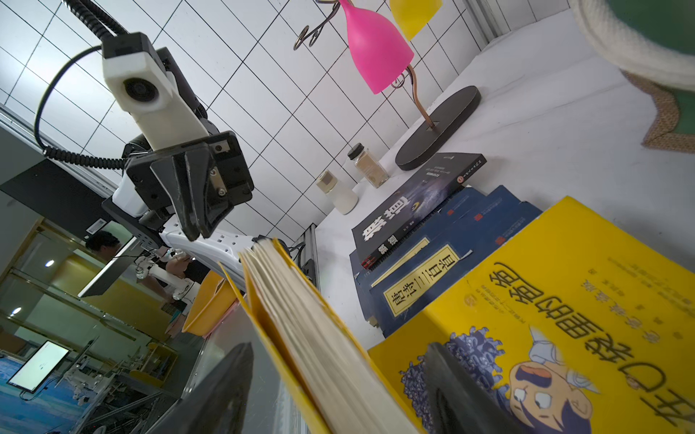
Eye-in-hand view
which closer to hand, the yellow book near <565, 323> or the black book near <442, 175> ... yellow book
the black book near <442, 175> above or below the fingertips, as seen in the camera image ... above
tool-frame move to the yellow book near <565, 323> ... right by 15.0 cm, down by 4.2 cm, forward by 5.3 cm
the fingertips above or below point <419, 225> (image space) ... below
